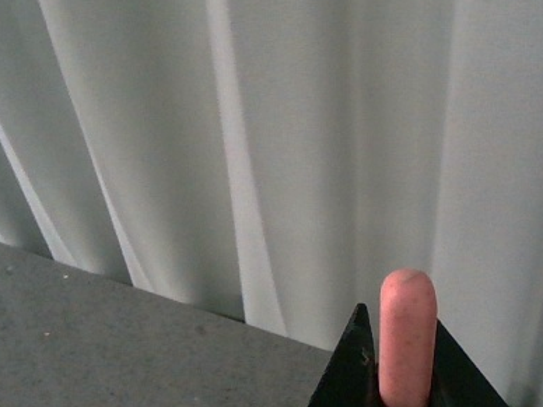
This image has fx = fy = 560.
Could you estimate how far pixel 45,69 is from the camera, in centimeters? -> Pixel 45,69 sits about 54.5 cm away.
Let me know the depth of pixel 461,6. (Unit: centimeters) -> It's 29.9 cm away.
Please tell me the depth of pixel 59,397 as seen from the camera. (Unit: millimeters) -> 555 mm or so.
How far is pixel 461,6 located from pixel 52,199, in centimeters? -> The distance is about 50.9 cm.
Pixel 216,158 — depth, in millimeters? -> Somewhere near 517 mm.
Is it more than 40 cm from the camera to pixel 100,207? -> Yes
